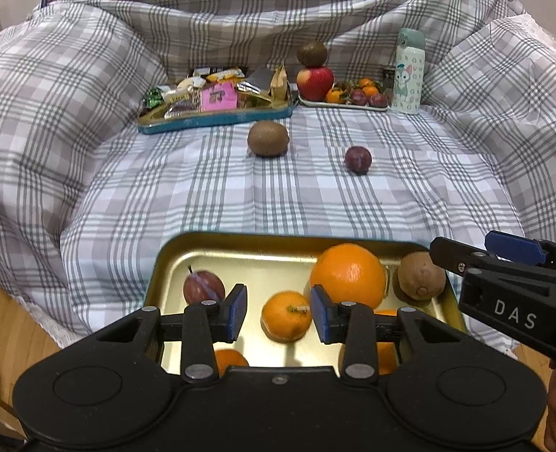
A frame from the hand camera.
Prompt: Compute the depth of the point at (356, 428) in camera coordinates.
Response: 1.6 inches

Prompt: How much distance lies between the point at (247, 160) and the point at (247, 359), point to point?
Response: 10.6 inches

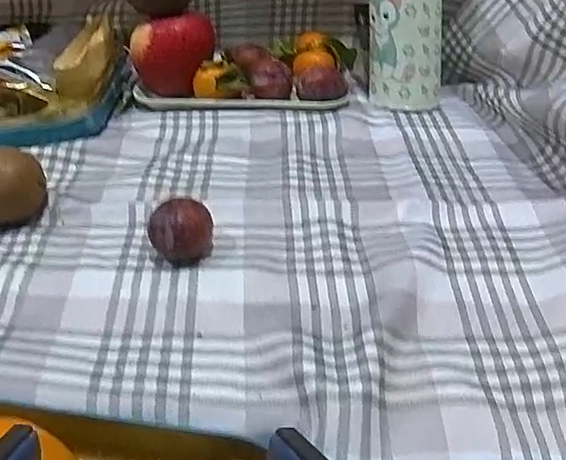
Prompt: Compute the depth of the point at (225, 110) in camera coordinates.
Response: 21.3 inches

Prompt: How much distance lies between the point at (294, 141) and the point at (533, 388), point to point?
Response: 10.5 inches

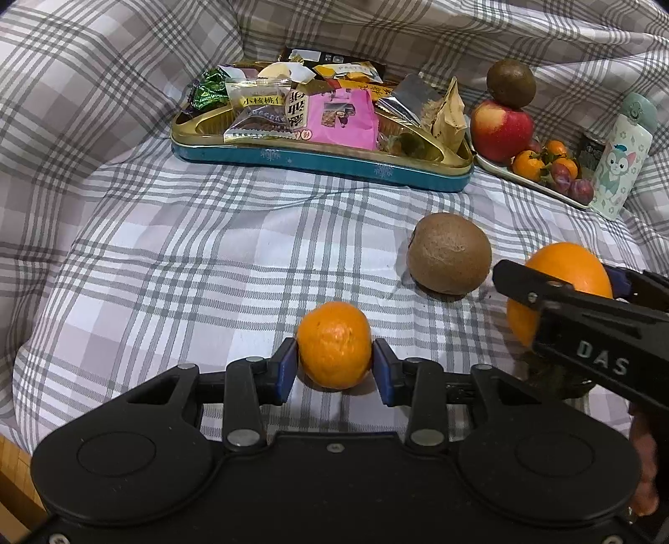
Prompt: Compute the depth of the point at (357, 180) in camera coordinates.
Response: 10.5 inches

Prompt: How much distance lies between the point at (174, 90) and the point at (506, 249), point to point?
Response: 14.8 inches

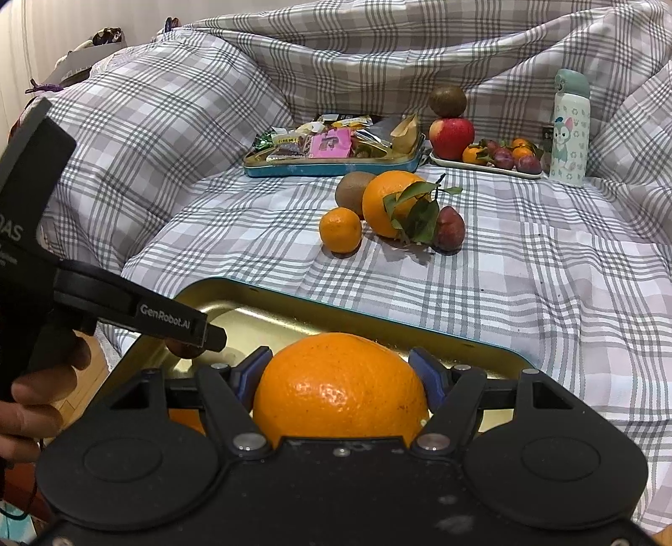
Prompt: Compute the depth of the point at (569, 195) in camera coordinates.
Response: 14.4 inches

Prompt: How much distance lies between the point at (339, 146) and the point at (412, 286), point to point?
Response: 11.8 inches

